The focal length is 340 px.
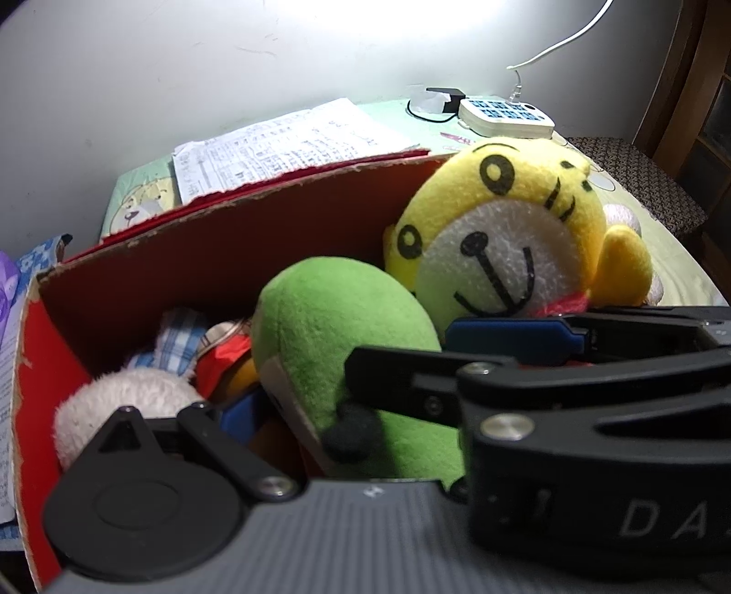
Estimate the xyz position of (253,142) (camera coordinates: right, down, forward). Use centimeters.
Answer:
(-16.3, -21.3, 39.4)

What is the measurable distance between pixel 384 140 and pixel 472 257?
1.070 ft

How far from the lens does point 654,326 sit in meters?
0.08

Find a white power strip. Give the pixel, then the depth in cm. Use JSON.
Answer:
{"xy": [505, 117], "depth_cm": 46.0}

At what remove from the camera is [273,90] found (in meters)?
0.42

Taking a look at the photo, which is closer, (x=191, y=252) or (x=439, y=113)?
(x=191, y=252)

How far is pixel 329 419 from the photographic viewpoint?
0.10m

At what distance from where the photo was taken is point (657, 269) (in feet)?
1.08

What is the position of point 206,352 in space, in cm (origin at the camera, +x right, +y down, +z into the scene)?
(-8.9, 2.6, 16.1)

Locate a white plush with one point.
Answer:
[124, 402]

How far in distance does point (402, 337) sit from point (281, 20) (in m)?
0.49

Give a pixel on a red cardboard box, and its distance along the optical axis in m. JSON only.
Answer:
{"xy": [192, 256], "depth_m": 0.154}

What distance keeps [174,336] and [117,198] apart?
348 millimetres

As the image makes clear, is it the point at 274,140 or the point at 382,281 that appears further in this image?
the point at 274,140

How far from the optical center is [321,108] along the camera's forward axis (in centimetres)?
46.2

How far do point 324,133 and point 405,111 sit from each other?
0.576 ft

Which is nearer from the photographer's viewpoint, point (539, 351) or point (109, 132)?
point (539, 351)

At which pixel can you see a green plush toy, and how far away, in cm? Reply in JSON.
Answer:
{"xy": [338, 329], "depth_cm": 10.6}

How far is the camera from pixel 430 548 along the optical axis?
4.2 cm

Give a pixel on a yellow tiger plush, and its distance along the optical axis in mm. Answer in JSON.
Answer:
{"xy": [512, 238], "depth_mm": 128}

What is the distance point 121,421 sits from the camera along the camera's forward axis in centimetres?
7.4

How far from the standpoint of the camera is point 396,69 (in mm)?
485
